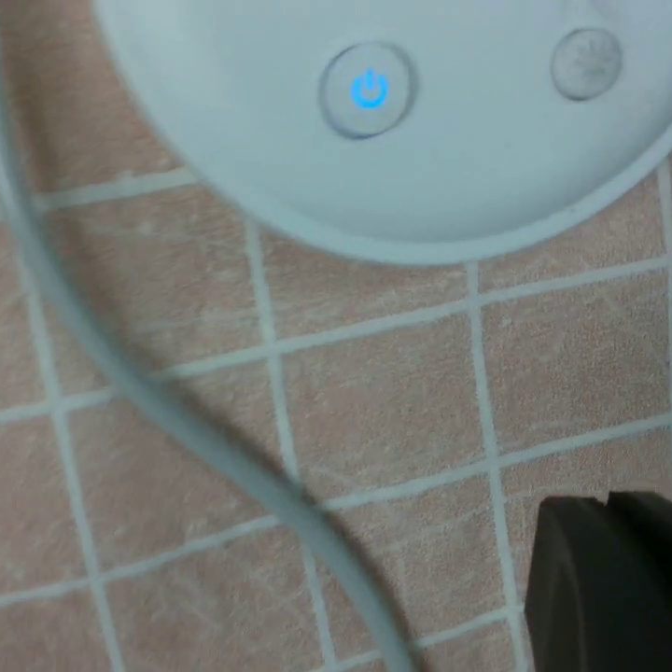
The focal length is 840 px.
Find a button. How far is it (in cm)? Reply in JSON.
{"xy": [369, 73], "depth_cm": 16.6}
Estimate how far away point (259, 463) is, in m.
0.207
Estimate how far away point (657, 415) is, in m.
0.227
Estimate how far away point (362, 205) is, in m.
0.173
